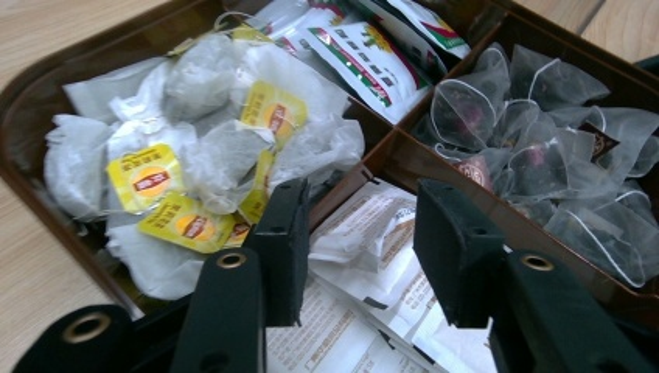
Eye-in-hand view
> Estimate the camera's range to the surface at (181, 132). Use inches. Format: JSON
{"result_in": 6.5}
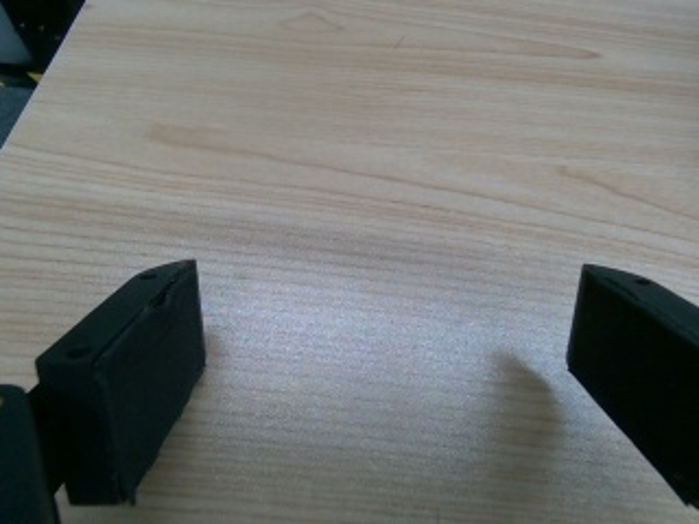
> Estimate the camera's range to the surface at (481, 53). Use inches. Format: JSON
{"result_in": 6.5}
